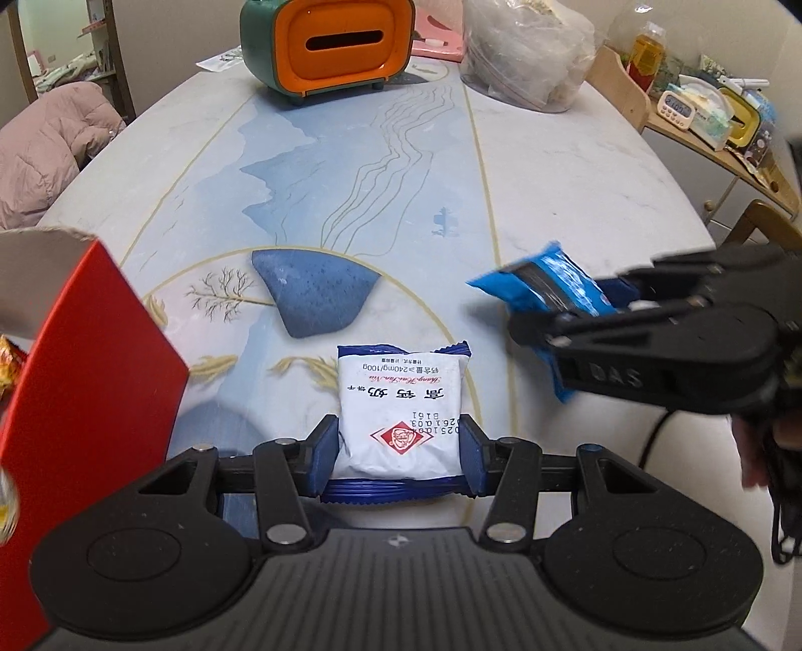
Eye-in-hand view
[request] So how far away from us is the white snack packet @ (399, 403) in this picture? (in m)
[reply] about 0.153 m
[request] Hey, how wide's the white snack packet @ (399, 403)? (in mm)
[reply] about 48 mm
